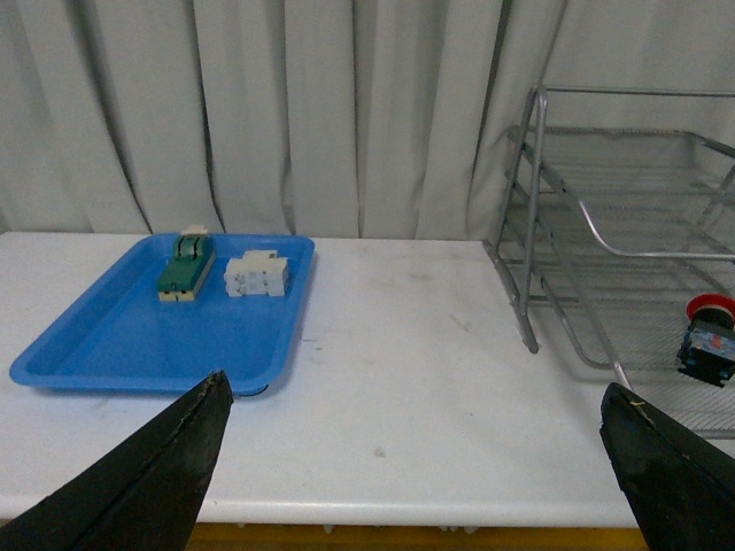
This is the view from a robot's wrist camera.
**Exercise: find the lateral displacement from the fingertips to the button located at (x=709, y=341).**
Right: 9.9 inches.

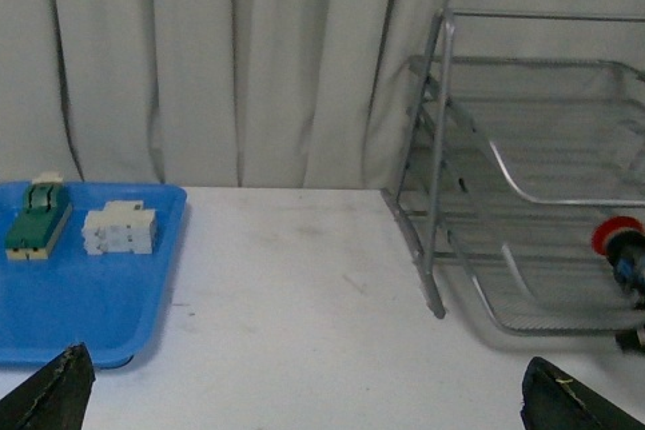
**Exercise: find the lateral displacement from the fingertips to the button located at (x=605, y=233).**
Right: 11.4 inches.

